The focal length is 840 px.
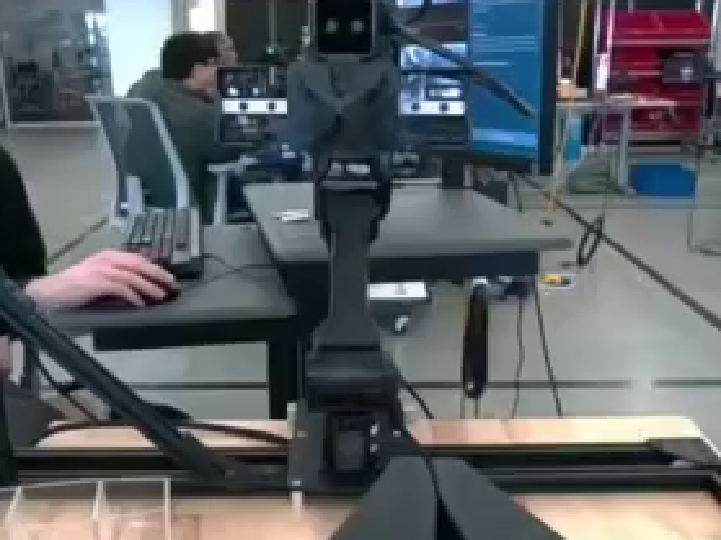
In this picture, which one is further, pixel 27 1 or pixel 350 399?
pixel 27 1

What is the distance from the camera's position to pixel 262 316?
1.194m

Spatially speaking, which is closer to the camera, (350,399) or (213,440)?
(350,399)

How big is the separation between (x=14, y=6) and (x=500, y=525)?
224.61 inches

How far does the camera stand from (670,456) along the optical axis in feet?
2.855

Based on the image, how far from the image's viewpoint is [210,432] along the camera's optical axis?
0.958 m

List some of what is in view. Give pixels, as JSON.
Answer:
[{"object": "clear plastic box", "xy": [60, 538]}]

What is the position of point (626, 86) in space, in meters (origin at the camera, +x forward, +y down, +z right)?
(5.751, -1.210, 1.772)

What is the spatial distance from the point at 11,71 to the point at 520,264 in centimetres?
478.3

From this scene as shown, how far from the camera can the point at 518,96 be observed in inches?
42.06

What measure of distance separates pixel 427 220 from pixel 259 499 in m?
0.704

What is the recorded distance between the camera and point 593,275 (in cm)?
487.7

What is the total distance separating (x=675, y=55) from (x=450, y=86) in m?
5.032

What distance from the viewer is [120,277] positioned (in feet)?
4.042

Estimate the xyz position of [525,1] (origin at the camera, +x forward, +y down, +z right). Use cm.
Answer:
(104.3, -32.0, 19.8)

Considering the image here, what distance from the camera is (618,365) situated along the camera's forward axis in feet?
11.524

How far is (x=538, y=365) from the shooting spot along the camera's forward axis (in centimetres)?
349.4

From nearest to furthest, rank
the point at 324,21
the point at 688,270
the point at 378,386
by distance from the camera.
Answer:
1. the point at 324,21
2. the point at 378,386
3. the point at 688,270
